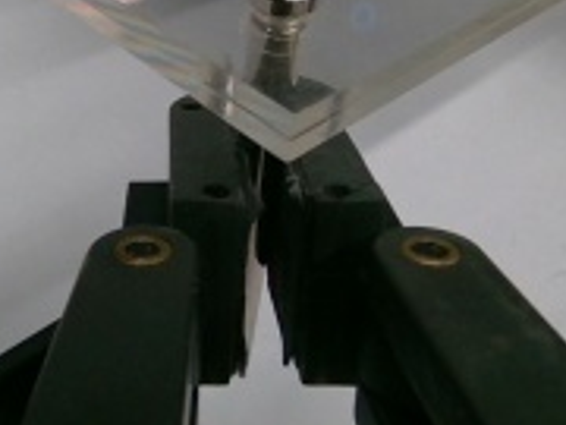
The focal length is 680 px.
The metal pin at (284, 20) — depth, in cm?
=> Approx. 8.3 cm
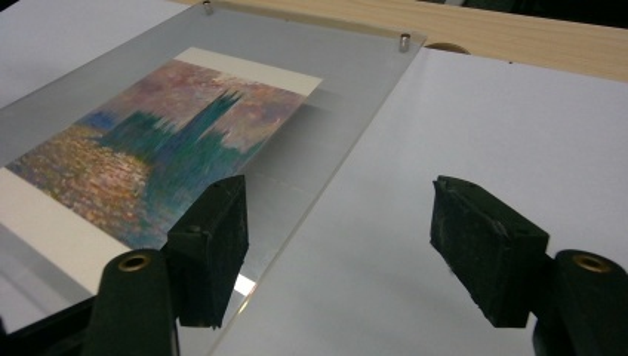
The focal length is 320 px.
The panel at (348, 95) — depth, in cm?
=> Approx. 25.3 cm
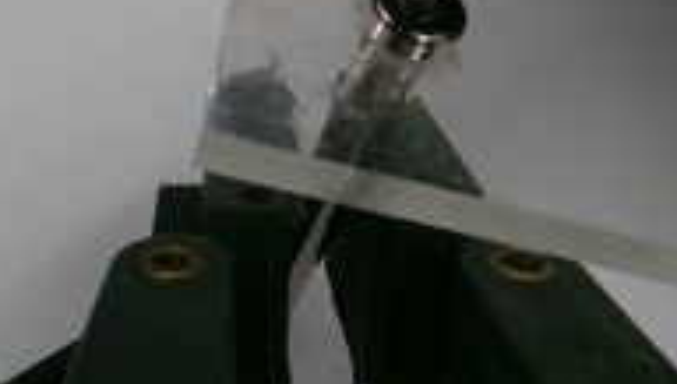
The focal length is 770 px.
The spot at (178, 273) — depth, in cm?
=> Approx. 7.1 cm
